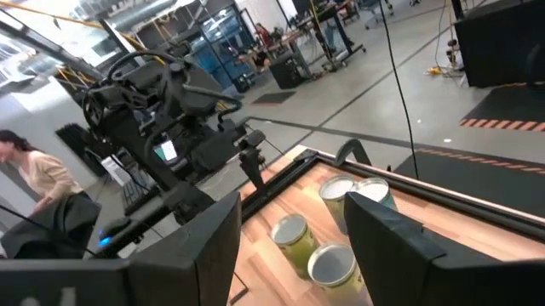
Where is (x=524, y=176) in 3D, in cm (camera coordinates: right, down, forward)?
(128.8, 10.7, 137.4)

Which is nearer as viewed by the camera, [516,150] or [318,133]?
[516,150]

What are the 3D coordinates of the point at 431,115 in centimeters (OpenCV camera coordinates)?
(135.0, -33.6, 228.0)

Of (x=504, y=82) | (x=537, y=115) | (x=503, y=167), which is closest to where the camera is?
(x=503, y=167)

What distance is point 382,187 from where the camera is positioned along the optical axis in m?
0.445

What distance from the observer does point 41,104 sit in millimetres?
4435

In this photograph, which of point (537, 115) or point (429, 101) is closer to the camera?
point (537, 115)

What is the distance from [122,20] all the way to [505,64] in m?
5.081

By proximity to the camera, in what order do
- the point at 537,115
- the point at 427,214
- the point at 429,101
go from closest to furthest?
1. the point at 427,214
2. the point at 537,115
3. the point at 429,101

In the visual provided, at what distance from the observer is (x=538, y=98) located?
180.2cm

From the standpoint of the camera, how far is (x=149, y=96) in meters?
0.392

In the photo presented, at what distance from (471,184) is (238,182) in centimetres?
220.3

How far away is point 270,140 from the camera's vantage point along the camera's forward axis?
369.5 cm

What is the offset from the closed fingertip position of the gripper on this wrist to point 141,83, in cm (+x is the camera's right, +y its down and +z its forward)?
(-19.6, -12.2, 28.5)

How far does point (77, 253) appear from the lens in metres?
1.667

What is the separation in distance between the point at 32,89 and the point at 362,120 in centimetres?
505.4

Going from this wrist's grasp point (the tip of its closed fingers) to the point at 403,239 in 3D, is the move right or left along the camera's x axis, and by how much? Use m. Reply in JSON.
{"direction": "right", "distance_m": 0.022}

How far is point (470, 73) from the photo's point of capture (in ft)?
7.306

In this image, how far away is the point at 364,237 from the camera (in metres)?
0.088

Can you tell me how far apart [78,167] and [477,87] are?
18.959ft

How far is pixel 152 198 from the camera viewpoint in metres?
1.100

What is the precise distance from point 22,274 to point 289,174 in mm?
793

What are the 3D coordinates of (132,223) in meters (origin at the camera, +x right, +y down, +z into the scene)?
(-0.499, 0.246, 0.989)

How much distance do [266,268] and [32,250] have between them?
175.5 cm

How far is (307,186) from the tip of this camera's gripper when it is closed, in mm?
643

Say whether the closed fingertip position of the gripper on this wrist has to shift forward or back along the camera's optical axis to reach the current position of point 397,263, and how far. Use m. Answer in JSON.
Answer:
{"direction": "back", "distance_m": 0.040}

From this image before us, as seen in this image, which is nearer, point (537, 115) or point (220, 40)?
point (537, 115)
